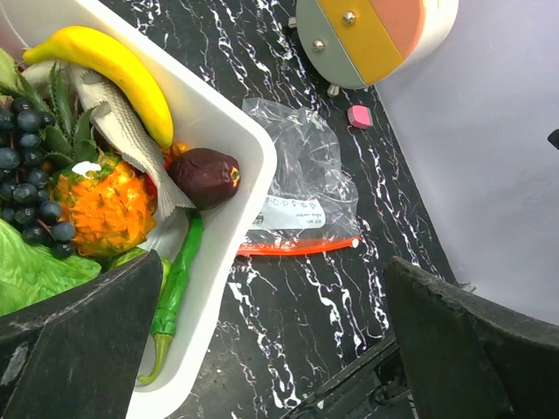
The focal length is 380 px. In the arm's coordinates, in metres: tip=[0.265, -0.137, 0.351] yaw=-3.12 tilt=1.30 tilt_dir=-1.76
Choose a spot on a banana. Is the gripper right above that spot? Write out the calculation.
Banana: pixel (79, 45)
Going straight down, the gripper lands at: (86, 319)
Gap right in the image ≈ -0.071 m
Gap up in the image ≈ 0.229 m
Image right, in the arm's axes = (cos(yaw), sin(yaw)) = (cos(-3.12), sin(-3.12)) = (-1.000, -0.022)
Image up, in the arm's axes = (-sin(yaw), cos(yaw)) = (0.022, -1.000)
Move = gap right × image right + gap up × image up = -0.071 × (-1.000, -0.022) + 0.229 × (0.022, -1.000) = (0.076, -0.227) m
Target = tip + move = (0.265, -0.137) + (0.076, -0.227) = (0.341, -0.364) m
Length of the move = √(0.076² + (-0.227)²) = 0.239 m
Lined up (within 0.02 m)? 0.239 ≥ 0.02, so no
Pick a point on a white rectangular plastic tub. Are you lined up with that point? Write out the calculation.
White rectangular plastic tub: pixel (18, 22)
Going straight down, the gripper lands at: (86, 319)
Gap right in the image ≈ -0.127 m
Gap up in the image ≈ 0.292 m
Image right, in the arm's axes = (cos(yaw), sin(yaw)) = (cos(-3.12), sin(-3.12)) = (-1.000, -0.022)
Image up, in the arm's axes = (-sin(yaw), cos(yaw)) = (0.022, -1.000)
Move = gap right × image right + gap up × image up = -0.127 × (-1.000, -0.022) + 0.292 × (0.022, -1.000) = (0.133, -0.289) m
Target = tip + move = (0.265, -0.137) + (0.133, -0.289) = (0.398, -0.426) m
Length of the move = √(0.133² + (-0.289)²) = 0.318 m
Lined up (within 0.02 m)? 0.318 ≥ 0.02, so no
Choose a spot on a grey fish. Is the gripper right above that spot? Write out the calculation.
Grey fish: pixel (116, 121)
Going straight down, the gripper lands at: (86, 319)
Gap right in the image ≈ -0.024 m (measured parallel to the ground, though from here the point appears right of the landing spot)
Gap up in the image ≈ 0.181 m
Image right, in the arm's axes = (cos(yaw), sin(yaw)) = (cos(-3.12), sin(-3.12)) = (-1.000, -0.022)
Image up, in the arm's axes = (-sin(yaw), cos(yaw)) = (0.022, -1.000)
Move = gap right × image right + gap up × image up = -0.024 × (-1.000, -0.022) + 0.181 × (0.022, -1.000) = (0.028, -0.180) m
Target = tip + move = (0.265, -0.137) + (0.028, -0.180) = (0.293, -0.317) m
Length of the move = √(0.028² + (-0.180)²) = 0.182 m
Lined up (within 0.02 m)? 0.182 ≥ 0.02, so no
